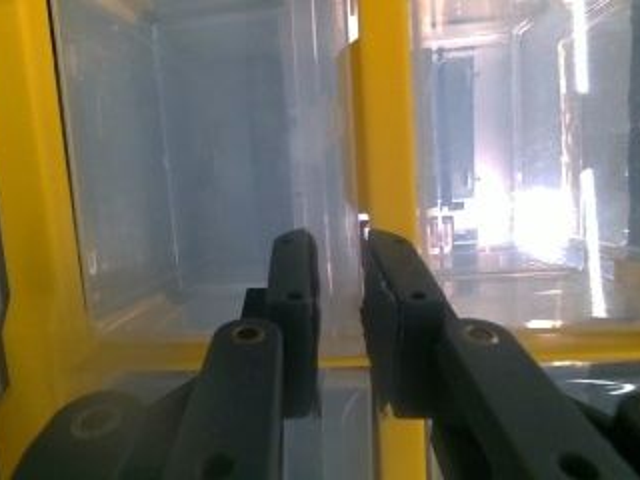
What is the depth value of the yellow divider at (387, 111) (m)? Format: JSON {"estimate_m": 0.087}
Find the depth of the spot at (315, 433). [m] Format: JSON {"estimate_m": 0.096}
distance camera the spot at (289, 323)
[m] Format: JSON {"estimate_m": 0.076}
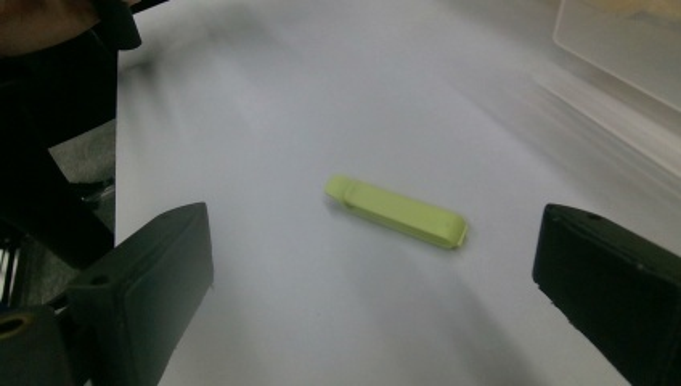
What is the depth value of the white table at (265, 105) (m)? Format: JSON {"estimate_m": 0.241}
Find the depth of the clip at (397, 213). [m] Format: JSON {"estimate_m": 0.157}
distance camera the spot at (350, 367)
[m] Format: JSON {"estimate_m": 0.134}
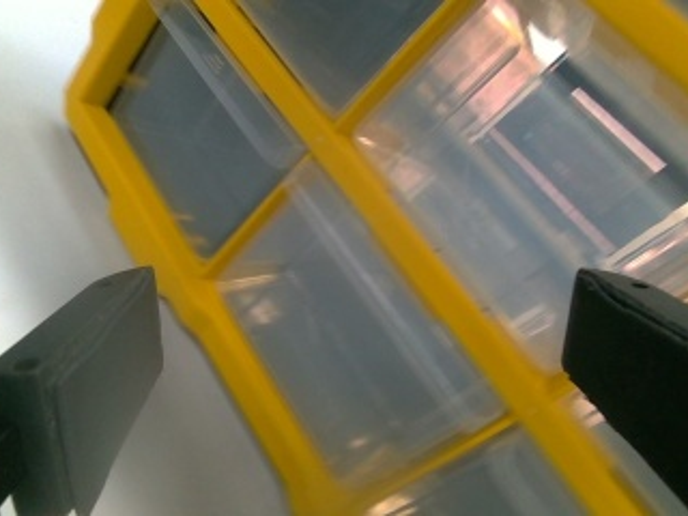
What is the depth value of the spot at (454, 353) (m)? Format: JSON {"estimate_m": 0.165}
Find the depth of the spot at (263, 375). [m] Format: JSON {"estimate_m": 0.207}
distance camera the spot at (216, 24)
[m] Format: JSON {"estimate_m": 0.203}
